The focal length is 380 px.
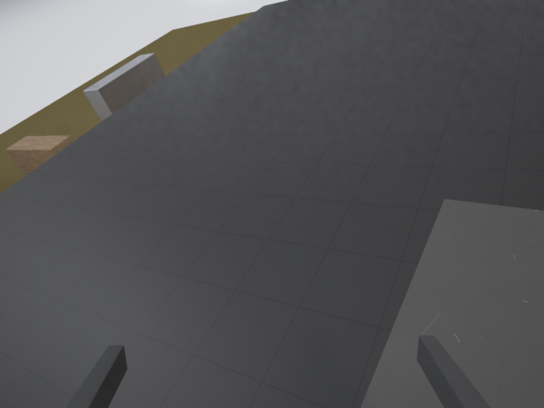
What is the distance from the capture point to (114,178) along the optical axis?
0.423m

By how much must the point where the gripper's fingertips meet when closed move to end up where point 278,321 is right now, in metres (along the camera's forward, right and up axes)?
(0.079, 0.003, -0.013)

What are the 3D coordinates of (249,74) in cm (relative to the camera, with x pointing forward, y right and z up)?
(56.2, -3.3, 19.0)

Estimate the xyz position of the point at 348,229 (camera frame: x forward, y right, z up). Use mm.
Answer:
(253, 51, -17)

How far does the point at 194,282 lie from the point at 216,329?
0.046 m

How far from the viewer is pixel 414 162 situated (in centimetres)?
28.7

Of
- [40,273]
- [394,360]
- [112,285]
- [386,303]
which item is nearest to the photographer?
[394,360]

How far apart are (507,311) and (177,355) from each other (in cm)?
17.1

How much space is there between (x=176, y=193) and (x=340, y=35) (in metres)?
0.382

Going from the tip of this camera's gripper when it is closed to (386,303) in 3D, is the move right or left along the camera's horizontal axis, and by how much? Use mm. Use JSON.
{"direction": "right", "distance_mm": 60}

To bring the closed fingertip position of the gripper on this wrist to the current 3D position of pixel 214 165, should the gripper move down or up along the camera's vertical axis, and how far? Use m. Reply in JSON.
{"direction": "up", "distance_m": 0.090}

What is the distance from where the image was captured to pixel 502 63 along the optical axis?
0.364 metres

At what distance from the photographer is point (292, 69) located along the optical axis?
1.715ft

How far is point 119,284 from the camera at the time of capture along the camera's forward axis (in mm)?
280

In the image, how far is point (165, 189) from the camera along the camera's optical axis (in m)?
0.370

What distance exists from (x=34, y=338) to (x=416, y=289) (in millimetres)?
252

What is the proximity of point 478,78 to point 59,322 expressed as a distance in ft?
1.323

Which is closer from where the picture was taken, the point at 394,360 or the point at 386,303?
the point at 394,360

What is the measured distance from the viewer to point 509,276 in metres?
0.193

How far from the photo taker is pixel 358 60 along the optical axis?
47.8cm

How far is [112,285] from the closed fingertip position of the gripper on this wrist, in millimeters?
188

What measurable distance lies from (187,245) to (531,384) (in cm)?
22.1

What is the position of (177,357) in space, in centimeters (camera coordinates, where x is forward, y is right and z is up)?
(21.5, -5.3, -8.6)

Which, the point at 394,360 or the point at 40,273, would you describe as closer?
the point at 394,360

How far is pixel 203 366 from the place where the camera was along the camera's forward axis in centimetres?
20.6

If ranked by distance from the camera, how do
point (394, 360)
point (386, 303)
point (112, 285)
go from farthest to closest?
point (112, 285) → point (386, 303) → point (394, 360)
